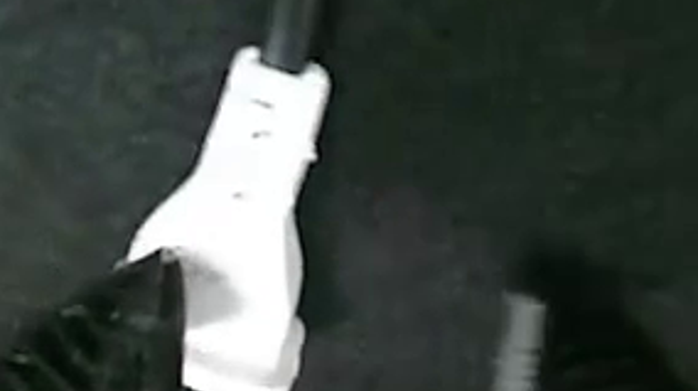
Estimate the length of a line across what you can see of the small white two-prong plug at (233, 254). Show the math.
Actual size ~ 1.8 cm
Opposite edges: (134, 245), (300, 261)
Apparent size = sqrt((300 - 134)**2 + (261 - 245)**2) = 167 px
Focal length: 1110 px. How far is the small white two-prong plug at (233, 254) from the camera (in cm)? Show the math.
Depth = focal length * actual size / apparent size = 1110 * 1.8 / 167 = 12.0 cm
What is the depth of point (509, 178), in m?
0.11
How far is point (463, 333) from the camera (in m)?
0.13
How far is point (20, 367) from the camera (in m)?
0.11
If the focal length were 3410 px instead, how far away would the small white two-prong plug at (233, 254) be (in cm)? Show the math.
Depth = focal length * actual size / apparent size = 3410 * 1.8 / 167 = 36.8 cm
